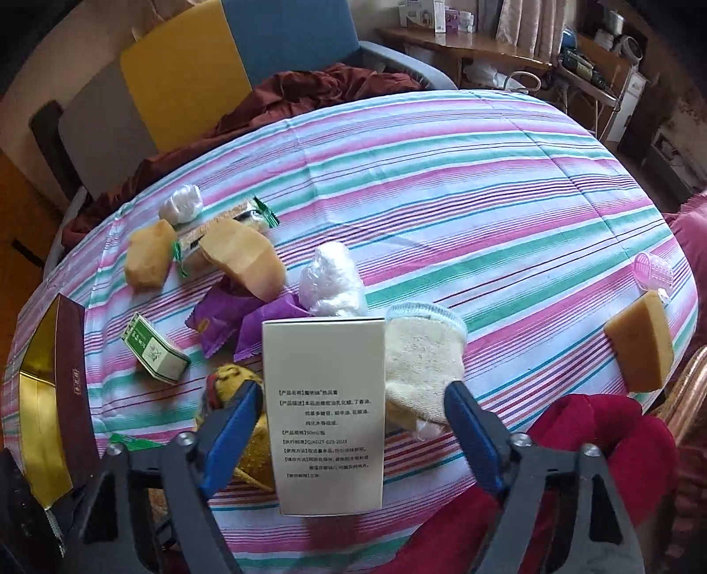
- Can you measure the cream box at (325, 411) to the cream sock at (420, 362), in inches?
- ~2.4 inches
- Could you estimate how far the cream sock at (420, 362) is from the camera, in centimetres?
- ~14.1 centimetres
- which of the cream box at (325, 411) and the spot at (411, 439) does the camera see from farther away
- The spot at (411, 439)
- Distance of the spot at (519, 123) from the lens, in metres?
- ~0.299 metres
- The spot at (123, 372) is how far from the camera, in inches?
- ~8.1 inches
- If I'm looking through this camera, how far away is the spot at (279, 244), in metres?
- ~0.242 metres
